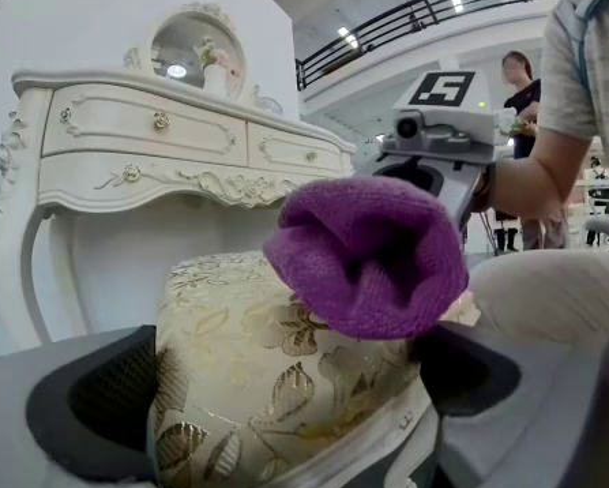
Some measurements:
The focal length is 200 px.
Operator: Estimate how far from the lens the spot at x=465, y=147 is.
Robot: Approximately 14.0 cm.
Operator: Going by depth from the camera, is the spot at x=225, y=276 the nearer one relative to the spot at x=232, y=162? Return a boolean.
Robot: True
Operator: Is the spot at x=146, y=217 less than 40 cm away from where the picture was taken? Return a boolean.
Robot: False
Operator: What's the distance from my viewpoint to the spot at x=318, y=78?
Robot: Approximately 298.0 cm.
Operator: Is the distance from the camera to the spot at x=397, y=326 smaller than the distance from the camera to the spot at x=232, y=113? Return a boolean.
Robot: True
